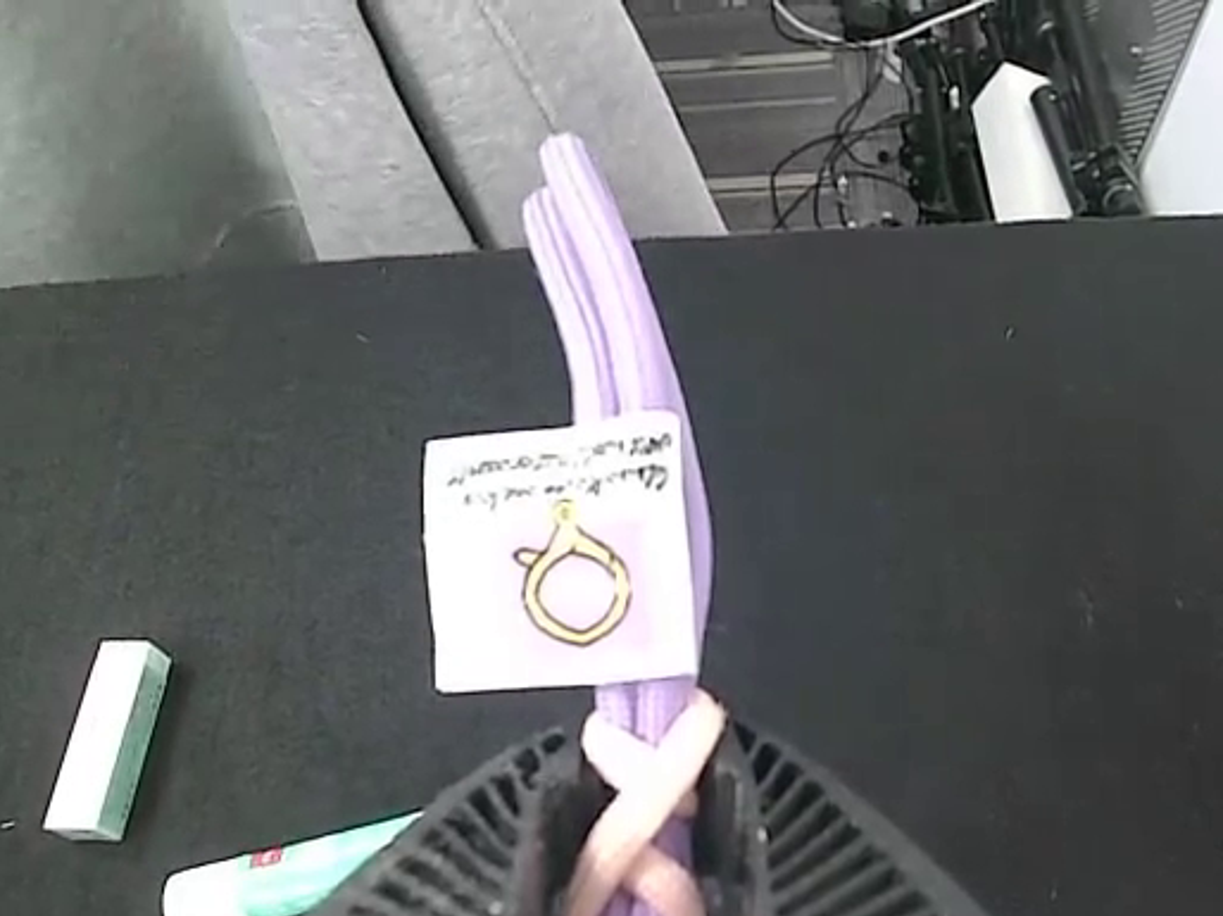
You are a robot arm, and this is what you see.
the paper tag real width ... 3 centimetres
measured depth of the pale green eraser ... 33 centimetres
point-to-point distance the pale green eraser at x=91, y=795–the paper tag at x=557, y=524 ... 27 centimetres
